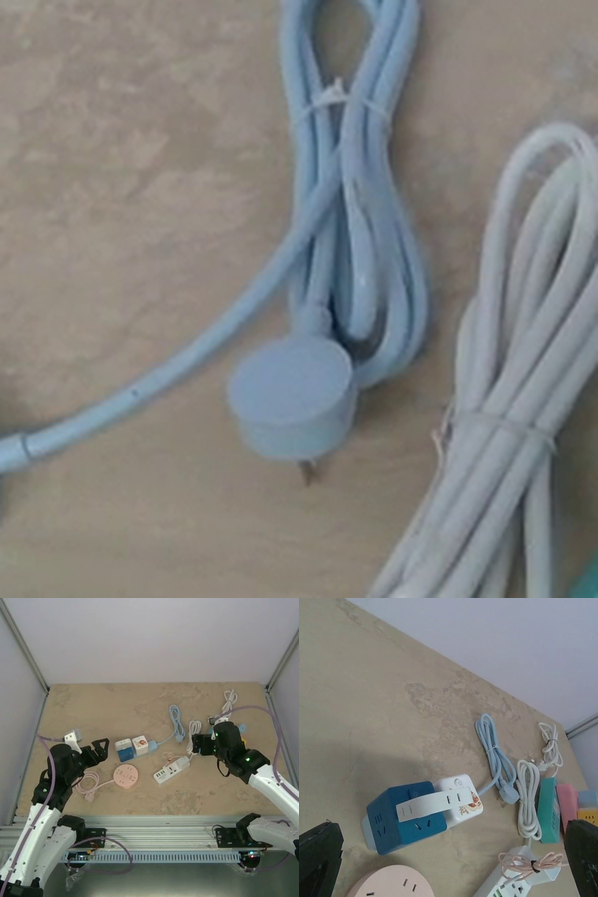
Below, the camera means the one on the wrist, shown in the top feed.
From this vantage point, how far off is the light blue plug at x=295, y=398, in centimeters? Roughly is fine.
30cm
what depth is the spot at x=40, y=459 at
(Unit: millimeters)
346mm
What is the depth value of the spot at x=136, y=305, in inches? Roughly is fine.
14in
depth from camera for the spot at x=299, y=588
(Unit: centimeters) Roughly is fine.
31cm
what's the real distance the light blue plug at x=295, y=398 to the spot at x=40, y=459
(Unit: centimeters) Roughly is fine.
10cm
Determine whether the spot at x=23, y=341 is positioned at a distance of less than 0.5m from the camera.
Yep
